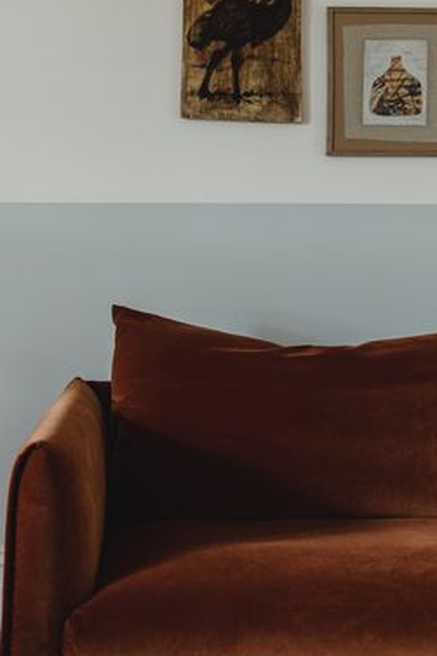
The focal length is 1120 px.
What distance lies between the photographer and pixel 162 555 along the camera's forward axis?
195cm

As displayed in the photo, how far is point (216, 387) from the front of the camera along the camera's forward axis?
2.36 metres

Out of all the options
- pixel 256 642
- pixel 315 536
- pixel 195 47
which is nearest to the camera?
pixel 256 642

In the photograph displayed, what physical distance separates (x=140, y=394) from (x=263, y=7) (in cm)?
112

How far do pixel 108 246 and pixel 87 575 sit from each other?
1.24 m

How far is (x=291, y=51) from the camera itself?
2.87 m

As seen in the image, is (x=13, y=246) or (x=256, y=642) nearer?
(x=256, y=642)

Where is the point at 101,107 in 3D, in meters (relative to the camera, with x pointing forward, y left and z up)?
(2.88, 0.30, 0.57)

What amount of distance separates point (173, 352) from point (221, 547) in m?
0.55

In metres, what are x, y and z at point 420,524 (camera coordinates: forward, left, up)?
(2.22, -0.40, -0.38)

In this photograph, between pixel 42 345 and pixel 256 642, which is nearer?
pixel 256 642

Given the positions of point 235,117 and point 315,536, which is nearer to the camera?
point 315,536

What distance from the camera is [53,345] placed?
9.57ft

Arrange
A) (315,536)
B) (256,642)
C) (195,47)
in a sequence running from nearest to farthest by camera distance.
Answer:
(256,642) < (315,536) < (195,47)

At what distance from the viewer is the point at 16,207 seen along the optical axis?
288 centimetres

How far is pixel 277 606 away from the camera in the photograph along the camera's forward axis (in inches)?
70.3

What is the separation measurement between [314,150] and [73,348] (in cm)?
81

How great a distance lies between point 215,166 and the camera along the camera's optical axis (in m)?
2.89

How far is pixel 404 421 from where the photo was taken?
2.37 metres

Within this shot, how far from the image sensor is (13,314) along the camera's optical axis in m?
2.91

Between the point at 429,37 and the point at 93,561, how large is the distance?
1.71m

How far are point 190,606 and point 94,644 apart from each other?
6.2 inches

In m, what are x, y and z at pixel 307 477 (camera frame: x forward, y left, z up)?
(2.33, -0.18, -0.31)
